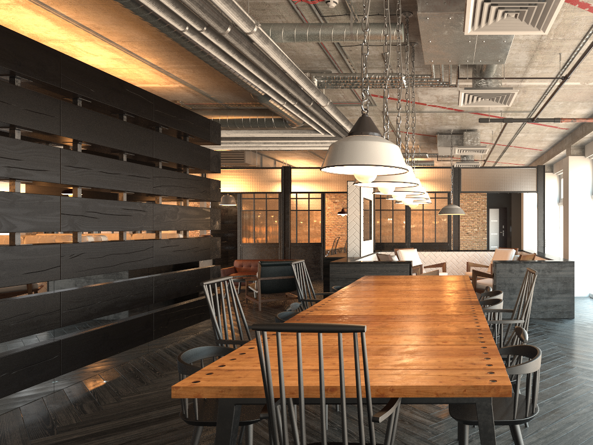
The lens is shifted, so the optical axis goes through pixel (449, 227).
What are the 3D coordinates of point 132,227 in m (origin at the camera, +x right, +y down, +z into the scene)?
(-3.13, 0.00, 4.76)

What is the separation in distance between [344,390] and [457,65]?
12.5 feet

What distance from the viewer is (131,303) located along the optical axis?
474 cm

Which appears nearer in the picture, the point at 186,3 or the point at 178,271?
the point at 186,3

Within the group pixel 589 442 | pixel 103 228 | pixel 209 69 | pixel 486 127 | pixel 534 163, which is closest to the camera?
pixel 589 442

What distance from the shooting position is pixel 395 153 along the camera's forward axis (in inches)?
75.4

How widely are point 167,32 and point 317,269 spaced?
29.7 feet

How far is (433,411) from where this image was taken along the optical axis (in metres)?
3.47

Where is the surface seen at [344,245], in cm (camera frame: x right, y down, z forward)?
(-323, 58, 1492)

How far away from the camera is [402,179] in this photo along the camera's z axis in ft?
8.28

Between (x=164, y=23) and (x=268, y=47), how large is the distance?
0.72 metres

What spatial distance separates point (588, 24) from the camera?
13.9 ft

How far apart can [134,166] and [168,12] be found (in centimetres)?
221

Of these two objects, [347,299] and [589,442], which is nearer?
[589,442]

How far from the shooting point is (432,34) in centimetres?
385

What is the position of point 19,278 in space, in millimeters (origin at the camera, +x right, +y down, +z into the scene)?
(-3129, 376, 3512)

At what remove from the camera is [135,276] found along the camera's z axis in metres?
4.89

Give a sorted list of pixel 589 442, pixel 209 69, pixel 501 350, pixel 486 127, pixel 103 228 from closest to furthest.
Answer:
pixel 501 350 → pixel 589 442 → pixel 103 228 → pixel 209 69 → pixel 486 127

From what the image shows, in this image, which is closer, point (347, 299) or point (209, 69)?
point (347, 299)

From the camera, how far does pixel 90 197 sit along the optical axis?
6315mm

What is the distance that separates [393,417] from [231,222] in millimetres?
17603

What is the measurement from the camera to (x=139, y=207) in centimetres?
487

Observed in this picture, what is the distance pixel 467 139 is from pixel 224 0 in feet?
19.7
